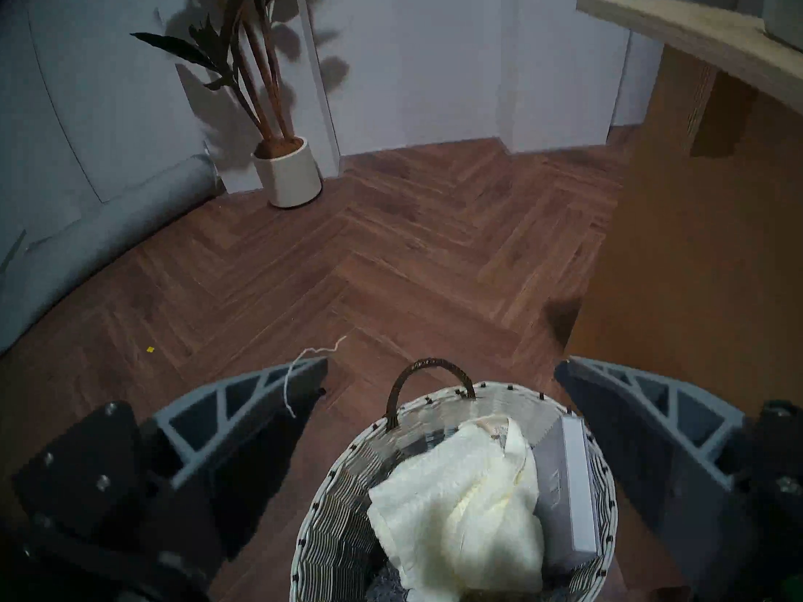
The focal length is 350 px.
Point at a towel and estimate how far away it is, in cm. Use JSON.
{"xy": [455, 522], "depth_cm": 38.7}
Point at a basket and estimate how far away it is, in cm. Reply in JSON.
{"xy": [335, 545], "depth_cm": 39.5}
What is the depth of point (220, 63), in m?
0.965
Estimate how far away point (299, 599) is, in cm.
29.6
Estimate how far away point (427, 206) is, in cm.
133.8
